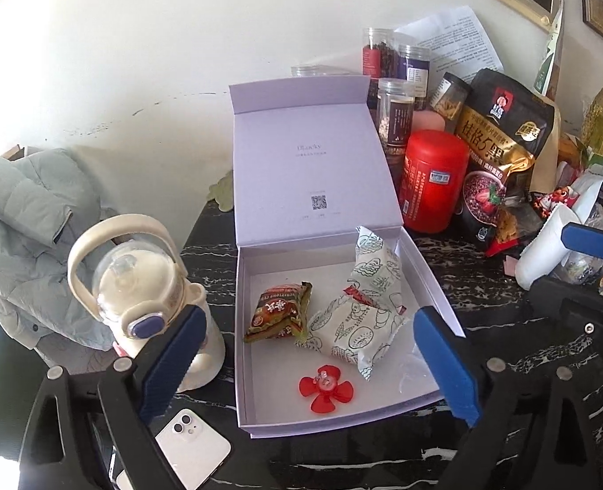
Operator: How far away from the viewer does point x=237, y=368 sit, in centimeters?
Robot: around 22.8 cm
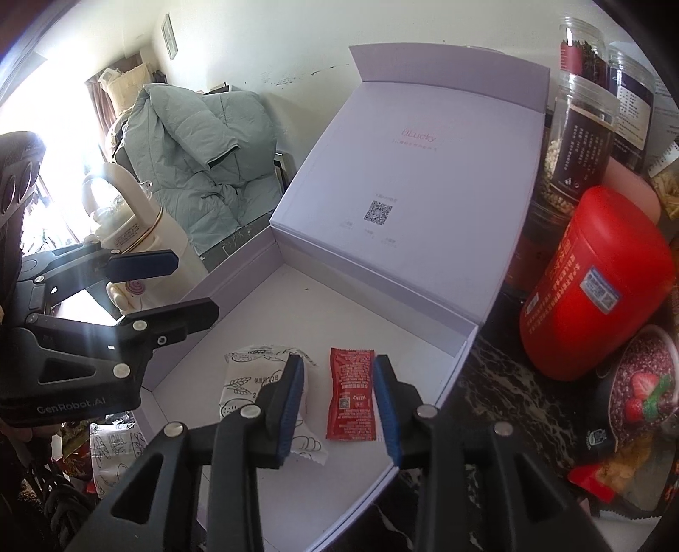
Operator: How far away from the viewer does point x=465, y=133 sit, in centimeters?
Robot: around 18.3 cm
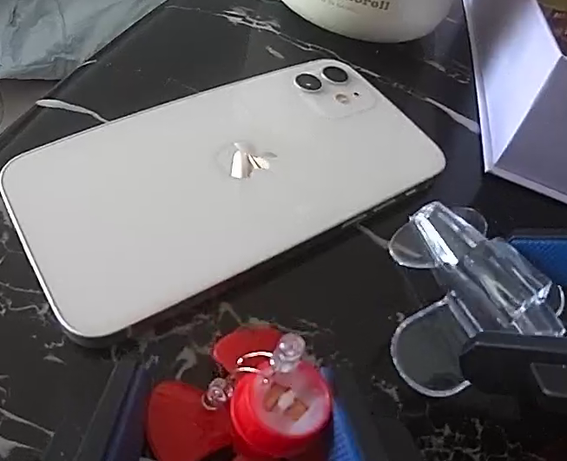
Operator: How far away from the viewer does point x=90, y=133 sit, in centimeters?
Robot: around 16.5 cm
